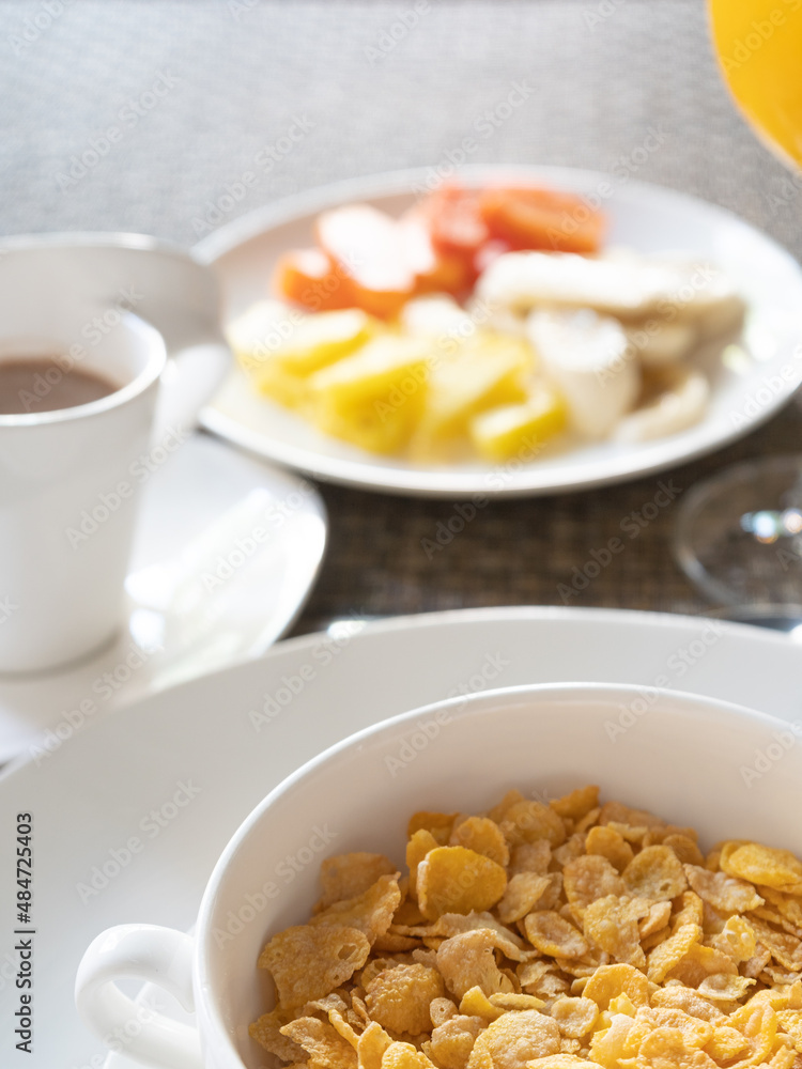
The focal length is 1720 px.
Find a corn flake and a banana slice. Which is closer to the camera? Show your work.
Corn flake: at (312, 961), depth ~ 34.0 cm
Banana slice: at (617, 288), depth ~ 57.2 cm
Depths: 34.0 < 57.2
Answer: corn flake
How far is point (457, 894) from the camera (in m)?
0.350
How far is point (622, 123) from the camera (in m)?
0.730
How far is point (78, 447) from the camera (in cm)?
42.9
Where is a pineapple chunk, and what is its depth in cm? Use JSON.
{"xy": [293, 345], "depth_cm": 56.7}
